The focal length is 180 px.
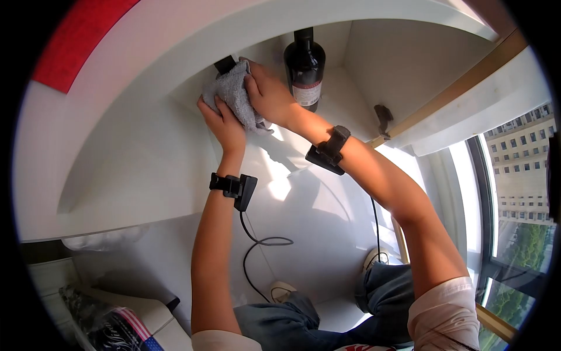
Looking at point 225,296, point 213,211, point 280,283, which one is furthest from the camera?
point 280,283

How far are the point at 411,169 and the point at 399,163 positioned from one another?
0.167 ft

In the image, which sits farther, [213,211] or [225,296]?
[213,211]

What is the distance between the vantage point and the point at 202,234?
0.253 meters

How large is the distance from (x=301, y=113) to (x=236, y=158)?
0.134 meters

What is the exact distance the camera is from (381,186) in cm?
20.6

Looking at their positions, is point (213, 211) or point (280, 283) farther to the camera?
point (280, 283)

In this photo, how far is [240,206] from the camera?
12.95 inches

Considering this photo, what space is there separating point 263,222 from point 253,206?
0.059 meters

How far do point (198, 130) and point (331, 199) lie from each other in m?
0.411

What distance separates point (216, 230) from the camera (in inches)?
10.03

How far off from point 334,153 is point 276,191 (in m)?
0.338

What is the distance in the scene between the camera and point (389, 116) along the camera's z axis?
36.7cm

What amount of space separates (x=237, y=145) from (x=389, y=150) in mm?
476

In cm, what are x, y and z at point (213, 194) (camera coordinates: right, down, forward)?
(-12.0, 2.6, 27.7)

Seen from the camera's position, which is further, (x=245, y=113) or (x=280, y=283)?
(x=280, y=283)

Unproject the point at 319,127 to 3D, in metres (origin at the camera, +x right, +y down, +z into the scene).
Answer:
(0.044, -0.067, 0.230)

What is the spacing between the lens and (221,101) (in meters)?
0.256

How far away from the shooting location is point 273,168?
55.2cm

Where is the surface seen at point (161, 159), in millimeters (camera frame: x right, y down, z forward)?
(-275, -41, 326)

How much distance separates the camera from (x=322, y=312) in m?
0.527

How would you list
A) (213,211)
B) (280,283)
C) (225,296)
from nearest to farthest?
(225,296), (213,211), (280,283)

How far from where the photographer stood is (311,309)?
42.8 centimetres
